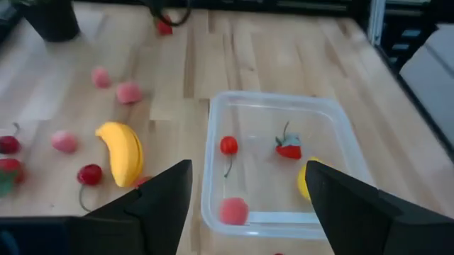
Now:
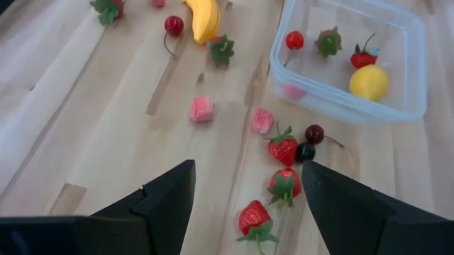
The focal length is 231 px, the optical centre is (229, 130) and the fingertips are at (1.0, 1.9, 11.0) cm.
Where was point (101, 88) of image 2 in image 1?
out of view
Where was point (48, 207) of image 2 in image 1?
out of view
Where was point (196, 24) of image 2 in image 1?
[115, 167]
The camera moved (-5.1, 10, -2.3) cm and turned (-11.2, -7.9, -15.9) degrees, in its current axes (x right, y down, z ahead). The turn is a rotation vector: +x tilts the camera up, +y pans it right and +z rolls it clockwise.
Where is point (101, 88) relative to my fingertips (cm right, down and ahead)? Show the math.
In image 1: out of view, so can't triangulate
Depth ≈ 27.5 cm
Right of the camera ≈ -15.4 cm
Down from the camera ≈ -5.1 cm
Offset = (right, down, depth) - fingertips = (-15.4, -5.1, 27.5) - (1.0, 1.9, 11.0) = (-16.4, -7.0, 16.5) cm
Is that point where the fingertips would close? no
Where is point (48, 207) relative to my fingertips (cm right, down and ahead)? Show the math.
In image 1: out of view, so can't triangulate
Depth ≈ 22.1 cm
Right of the camera ≈ -17.6 cm
Down from the camera ≈ 7.6 cm
Offset = (right, down, depth) - fingertips = (-17.6, 7.6, 22.1) - (1.0, 1.9, 11.0) = (-18.6, 5.7, 11.1) cm
Is that point where the fingertips would close? no
